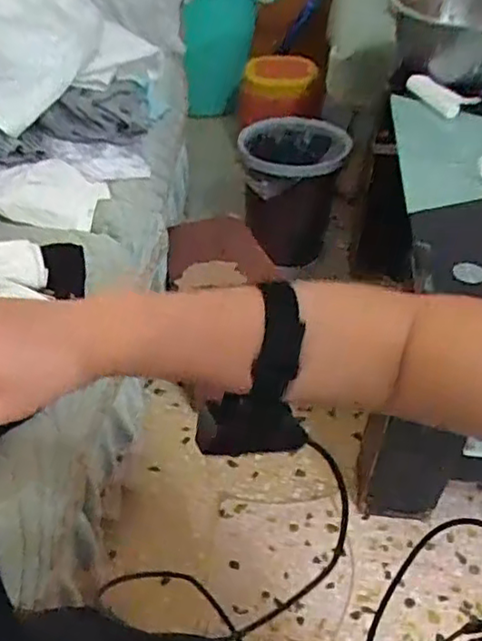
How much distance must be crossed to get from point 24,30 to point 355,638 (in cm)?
102.6

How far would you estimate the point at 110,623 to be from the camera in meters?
0.482

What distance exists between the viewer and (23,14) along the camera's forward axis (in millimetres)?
959

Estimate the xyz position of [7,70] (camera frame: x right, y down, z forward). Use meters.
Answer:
(-0.349, -0.372, 0.982)

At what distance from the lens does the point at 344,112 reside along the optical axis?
1412 mm

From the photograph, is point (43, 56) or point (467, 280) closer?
point (467, 280)

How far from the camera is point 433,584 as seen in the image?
1.016 meters

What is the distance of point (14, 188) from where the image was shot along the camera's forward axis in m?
0.982

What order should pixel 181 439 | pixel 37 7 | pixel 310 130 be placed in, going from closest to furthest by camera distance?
pixel 37 7 → pixel 181 439 → pixel 310 130

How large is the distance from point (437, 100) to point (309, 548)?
826 mm

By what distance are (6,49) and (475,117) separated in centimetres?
75.2

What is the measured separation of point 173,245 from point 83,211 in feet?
0.781

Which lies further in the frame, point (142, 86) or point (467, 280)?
point (142, 86)

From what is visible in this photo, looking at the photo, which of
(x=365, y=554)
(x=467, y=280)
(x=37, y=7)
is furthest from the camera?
(x=365, y=554)

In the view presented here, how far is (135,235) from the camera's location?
102.3 cm

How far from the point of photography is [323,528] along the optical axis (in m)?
1.094

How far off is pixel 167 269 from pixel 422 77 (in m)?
0.537

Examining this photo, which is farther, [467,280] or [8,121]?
[8,121]

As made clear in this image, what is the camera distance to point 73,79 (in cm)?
100.9

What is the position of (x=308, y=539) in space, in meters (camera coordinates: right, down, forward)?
(0.113, 0.371, 1.075)

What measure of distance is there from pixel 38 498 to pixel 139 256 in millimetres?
487

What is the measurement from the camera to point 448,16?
1.180m

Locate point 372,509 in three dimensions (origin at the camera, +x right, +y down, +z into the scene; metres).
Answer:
(0.224, 0.323, 1.097)
